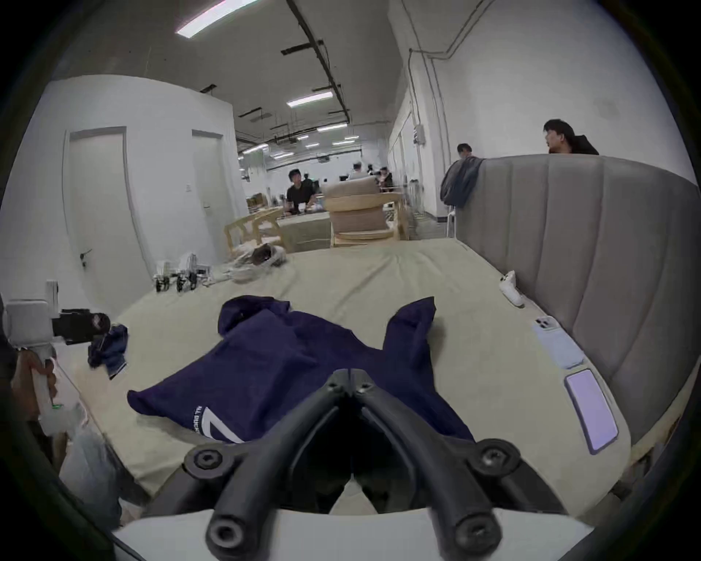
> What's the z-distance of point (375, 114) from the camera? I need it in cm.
617.7 centimetres.
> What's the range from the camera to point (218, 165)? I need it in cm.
274.0 centimetres.
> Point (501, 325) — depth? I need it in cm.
37.9 centimetres.
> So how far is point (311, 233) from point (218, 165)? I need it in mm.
2463 millimetres.
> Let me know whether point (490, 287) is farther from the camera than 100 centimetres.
No.
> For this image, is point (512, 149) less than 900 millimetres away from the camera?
No.
